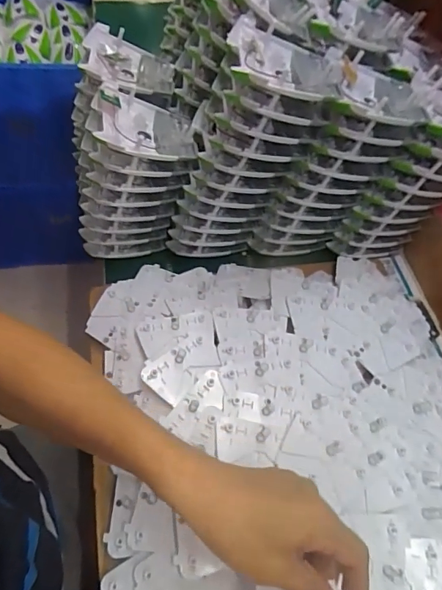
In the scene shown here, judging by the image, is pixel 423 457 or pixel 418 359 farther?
pixel 418 359

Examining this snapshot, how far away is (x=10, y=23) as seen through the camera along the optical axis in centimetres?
100.3

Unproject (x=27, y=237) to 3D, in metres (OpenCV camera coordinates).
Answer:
(-0.552, -0.166, 1.200)

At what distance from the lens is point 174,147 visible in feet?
1.479

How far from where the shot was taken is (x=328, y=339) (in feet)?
1.561

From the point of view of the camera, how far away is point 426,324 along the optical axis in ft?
1.794

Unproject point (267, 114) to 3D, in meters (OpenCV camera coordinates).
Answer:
(0.042, -0.166, 0.399)

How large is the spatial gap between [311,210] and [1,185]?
0.846 m

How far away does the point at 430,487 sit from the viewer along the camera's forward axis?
415 millimetres

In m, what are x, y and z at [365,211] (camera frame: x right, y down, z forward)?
(0.178, -0.104, 0.546)

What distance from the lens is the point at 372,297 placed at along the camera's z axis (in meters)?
0.514

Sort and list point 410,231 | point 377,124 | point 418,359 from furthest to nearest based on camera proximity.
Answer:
point 410,231 → point 418,359 → point 377,124

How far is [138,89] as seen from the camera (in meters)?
0.475

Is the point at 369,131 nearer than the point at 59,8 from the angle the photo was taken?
Yes

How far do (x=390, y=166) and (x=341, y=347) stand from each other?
0.666ft

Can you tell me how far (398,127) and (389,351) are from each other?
23.2 cm

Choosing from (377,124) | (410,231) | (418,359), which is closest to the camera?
(377,124)

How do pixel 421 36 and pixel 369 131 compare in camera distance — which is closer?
pixel 369 131

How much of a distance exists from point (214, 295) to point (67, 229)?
0.806 metres

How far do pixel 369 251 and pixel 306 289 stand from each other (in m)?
0.142

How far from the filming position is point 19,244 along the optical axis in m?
1.221

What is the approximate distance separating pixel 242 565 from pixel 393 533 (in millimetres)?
164

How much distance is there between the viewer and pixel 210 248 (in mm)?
560
